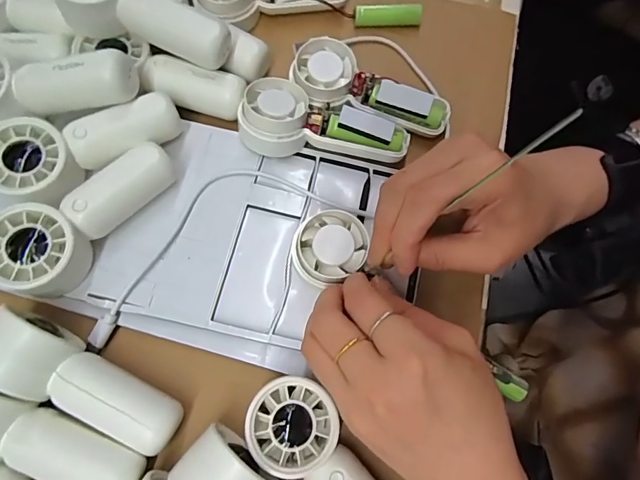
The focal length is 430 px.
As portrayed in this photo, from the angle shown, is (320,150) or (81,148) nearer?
(81,148)

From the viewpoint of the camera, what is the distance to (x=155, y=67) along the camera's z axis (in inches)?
10.98

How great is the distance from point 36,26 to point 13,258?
17.1 centimetres

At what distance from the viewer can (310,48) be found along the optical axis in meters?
0.297

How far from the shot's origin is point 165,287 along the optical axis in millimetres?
258

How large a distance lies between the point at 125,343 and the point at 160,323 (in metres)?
0.023

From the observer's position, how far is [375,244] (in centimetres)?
23.6

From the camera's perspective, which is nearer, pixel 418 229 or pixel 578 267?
pixel 418 229

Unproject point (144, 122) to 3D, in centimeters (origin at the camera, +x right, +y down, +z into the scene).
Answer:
(-10.7, -7.2, 26.3)

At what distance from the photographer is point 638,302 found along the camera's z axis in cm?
37.4

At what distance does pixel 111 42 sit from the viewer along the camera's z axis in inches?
11.10

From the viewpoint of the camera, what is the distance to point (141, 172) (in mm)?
248

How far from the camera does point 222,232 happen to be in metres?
0.271

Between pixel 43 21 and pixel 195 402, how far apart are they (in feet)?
0.889

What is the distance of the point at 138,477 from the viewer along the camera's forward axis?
21.6 centimetres

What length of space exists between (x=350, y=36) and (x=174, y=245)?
0.682ft

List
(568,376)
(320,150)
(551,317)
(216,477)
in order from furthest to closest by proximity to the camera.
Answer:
(551,317) > (568,376) > (320,150) > (216,477)

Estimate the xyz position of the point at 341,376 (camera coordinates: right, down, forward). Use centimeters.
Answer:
(1.0, 6.2, 19.6)

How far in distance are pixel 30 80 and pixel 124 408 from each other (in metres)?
0.190

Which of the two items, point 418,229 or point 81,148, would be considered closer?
point 418,229

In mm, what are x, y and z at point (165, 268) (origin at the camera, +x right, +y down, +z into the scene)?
(-94, 17, 260)

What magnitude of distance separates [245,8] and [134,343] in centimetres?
24.1

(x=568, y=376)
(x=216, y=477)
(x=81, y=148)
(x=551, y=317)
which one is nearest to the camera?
(x=216, y=477)
